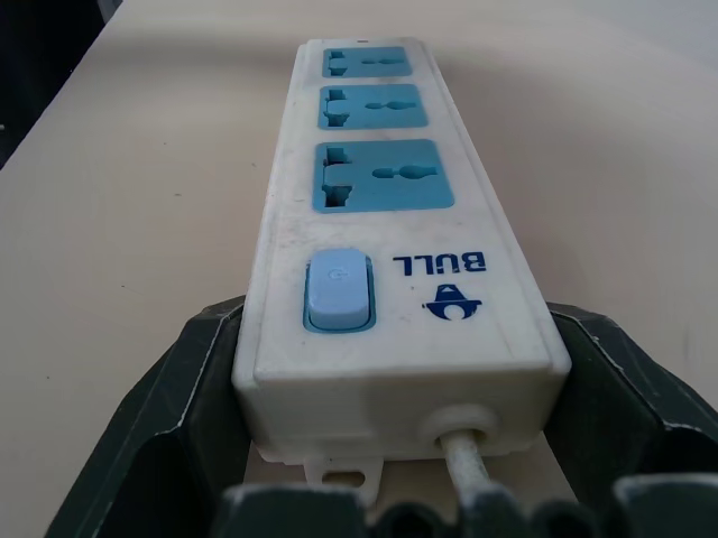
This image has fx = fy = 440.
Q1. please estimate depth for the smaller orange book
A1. smaller orange book not visible

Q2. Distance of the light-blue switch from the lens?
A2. 7.5 cm

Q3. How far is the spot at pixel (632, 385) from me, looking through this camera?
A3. 6.2 cm

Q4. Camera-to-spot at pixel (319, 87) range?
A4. 14.8 cm

